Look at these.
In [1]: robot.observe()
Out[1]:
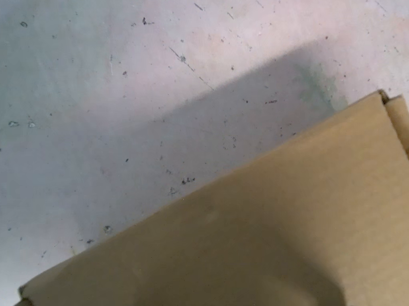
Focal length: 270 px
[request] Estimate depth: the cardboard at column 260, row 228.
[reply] 9.0 cm
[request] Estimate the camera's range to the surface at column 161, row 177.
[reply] 15.0 cm
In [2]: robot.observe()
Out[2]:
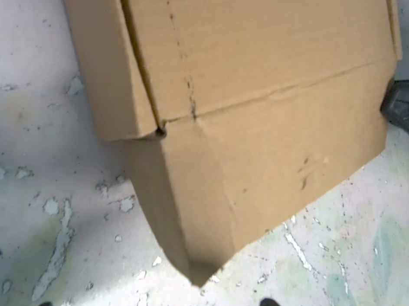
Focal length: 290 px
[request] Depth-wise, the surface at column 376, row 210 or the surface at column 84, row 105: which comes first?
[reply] the surface at column 84, row 105
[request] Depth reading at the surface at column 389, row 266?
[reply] 26.3 cm
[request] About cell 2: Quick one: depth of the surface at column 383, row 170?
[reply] 26.2 cm
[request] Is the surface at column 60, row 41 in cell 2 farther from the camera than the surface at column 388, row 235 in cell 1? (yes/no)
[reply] yes
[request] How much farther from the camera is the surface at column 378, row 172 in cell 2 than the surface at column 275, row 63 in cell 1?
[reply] 11.3 cm
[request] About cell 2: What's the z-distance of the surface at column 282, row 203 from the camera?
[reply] 12.7 cm
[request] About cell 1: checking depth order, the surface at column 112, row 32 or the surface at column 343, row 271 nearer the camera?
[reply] the surface at column 343, row 271
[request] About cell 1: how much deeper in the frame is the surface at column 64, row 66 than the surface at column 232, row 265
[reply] 6.6 cm
